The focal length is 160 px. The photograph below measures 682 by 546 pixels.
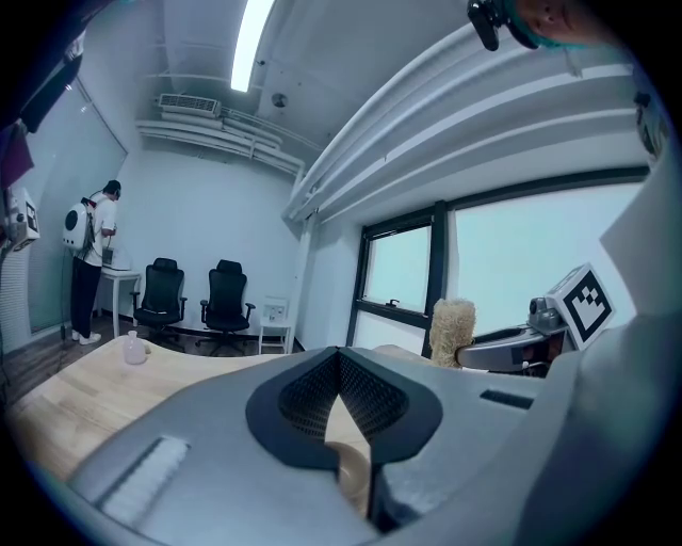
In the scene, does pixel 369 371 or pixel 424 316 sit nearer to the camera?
pixel 369 371

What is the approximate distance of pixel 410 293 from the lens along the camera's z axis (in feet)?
4.234

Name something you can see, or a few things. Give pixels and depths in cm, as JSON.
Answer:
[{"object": "scrubber", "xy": [452, 325], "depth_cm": 16.7}]

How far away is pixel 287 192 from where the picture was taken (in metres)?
2.501

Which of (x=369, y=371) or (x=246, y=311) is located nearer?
(x=369, y=371)

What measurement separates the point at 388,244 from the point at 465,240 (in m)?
0.754

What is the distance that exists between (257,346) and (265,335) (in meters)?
0.230

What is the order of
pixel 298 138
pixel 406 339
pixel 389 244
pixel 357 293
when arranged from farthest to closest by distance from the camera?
pixel 298 138 > pixel 357 293 > pixel 389 244 > pixel 406 339

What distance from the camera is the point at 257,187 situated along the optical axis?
2.226 m

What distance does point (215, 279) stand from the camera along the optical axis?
1.790 meters

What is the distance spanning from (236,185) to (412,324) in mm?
2894

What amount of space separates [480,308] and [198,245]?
302.6cm

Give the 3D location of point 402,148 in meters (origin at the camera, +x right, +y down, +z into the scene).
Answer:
(0.431, -0.818, 0.896)

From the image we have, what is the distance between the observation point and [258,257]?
2.248 metres

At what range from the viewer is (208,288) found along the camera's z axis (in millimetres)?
1834

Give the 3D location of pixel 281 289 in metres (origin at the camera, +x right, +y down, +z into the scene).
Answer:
(-0.889, 0.317, 2.420)

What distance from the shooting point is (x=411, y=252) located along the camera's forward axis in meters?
1.343

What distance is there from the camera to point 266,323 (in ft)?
6.386
